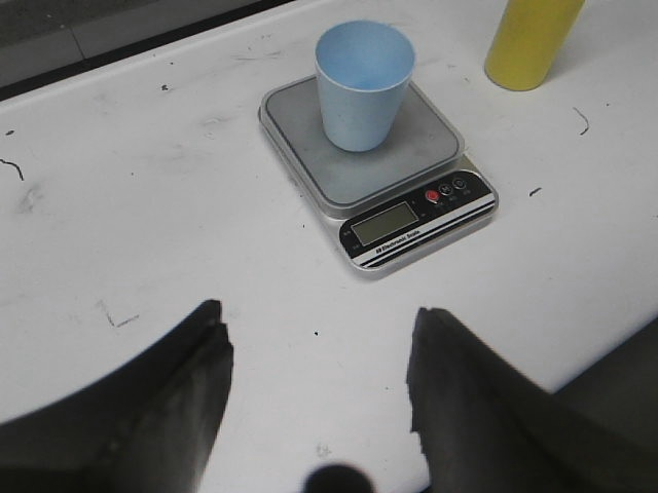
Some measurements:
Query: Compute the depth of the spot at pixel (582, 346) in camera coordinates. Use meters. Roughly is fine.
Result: ~0.39 m
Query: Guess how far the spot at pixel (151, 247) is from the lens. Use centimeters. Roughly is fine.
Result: ~42 cm
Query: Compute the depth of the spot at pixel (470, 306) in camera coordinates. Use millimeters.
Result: ~400 mm
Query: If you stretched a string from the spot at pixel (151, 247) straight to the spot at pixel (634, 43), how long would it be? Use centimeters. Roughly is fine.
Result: ~56 cm
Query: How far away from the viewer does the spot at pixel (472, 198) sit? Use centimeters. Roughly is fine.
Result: ~43 cm
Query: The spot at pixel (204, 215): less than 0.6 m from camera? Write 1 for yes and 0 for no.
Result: 1
